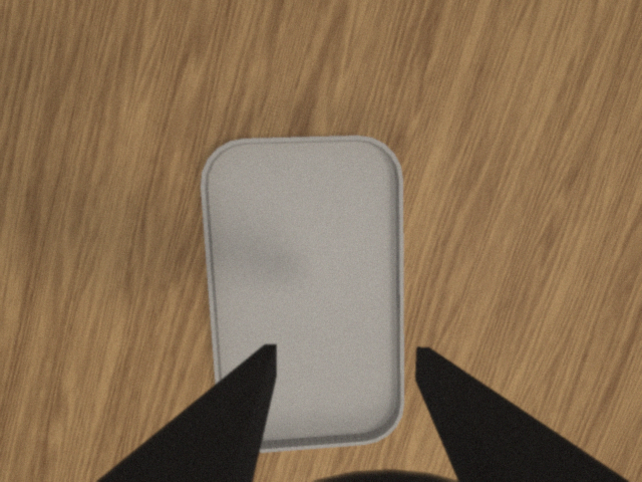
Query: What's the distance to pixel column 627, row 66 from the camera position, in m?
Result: It's 0.256 m away.
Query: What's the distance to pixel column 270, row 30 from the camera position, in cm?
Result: Depth: 23.8 cm.
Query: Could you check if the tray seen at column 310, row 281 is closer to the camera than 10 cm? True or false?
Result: False.
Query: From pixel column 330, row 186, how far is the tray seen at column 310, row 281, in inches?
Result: 2.4 in or so.
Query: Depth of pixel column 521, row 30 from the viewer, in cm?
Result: I'd say 24.8 cm.
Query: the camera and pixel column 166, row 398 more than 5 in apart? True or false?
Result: True.
